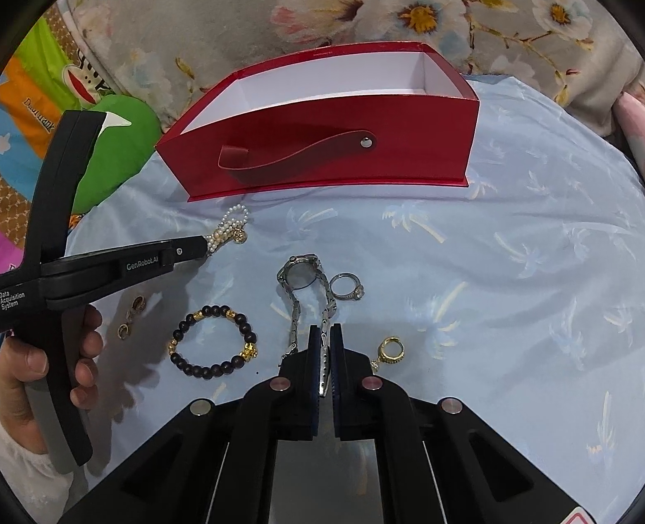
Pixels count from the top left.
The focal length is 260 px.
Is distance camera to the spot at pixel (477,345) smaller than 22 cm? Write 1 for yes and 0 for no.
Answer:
1
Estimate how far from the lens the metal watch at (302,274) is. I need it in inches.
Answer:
Its depth is about 7.1 in.
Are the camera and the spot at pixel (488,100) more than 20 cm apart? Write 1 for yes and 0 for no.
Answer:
1
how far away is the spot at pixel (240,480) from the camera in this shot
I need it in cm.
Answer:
4.0 cm or so.
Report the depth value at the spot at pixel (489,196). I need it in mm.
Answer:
200 mm, roughly.
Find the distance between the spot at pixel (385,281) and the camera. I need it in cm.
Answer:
That's 16.5 cm.
